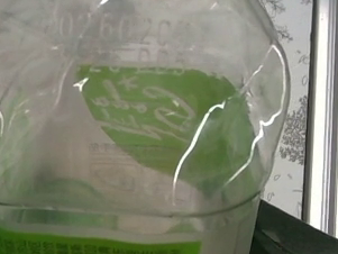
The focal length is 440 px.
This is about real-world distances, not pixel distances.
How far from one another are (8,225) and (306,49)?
337 millimetres

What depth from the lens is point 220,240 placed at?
7.6cm

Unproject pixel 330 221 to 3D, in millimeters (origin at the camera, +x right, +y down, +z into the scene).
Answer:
(120, 71, 345)

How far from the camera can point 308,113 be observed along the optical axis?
361mm

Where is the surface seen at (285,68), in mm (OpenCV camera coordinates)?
(94, -48, 370)

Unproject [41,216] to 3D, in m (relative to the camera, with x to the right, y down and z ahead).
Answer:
(-0.020, 0.014, 0.069)

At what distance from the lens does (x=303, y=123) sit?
14.13 inches

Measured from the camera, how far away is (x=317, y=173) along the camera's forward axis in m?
0.35

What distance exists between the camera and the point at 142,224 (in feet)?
0.23

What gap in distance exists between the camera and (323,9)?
0.37 metres

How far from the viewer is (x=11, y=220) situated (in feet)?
0.23

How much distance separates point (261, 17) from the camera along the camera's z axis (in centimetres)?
38.3

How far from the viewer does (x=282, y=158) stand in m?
0.36
